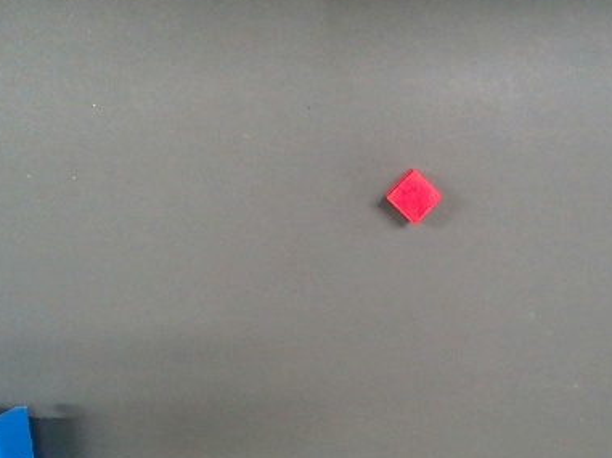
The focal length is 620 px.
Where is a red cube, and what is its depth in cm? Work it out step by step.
Position in the image: (413, 198)
Opposite edges: (398, 212), (429, 181)
Size in pixels = √((429 − 398)² + (212 − 181)²) = 44 px
Physical size ≈ 3.9 cm
Depth = focal length × physical size / size in pixels = 620 × 3.9 / 44 = 55.0 cm
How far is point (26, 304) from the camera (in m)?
0.61
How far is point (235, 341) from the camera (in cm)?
61.3
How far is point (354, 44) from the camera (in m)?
0.56
